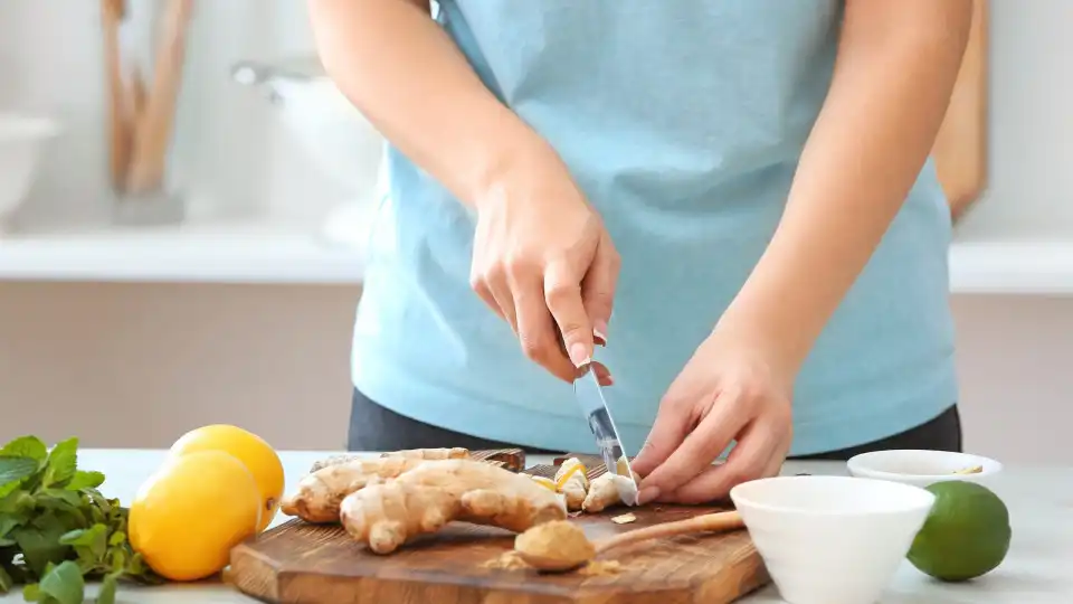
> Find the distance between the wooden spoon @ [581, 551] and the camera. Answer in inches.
43.2 inches.
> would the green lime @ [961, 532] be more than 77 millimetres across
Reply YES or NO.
NO.
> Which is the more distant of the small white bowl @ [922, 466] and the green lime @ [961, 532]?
The small white bowl.
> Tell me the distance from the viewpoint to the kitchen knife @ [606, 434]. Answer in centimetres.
130.0 centimetres.
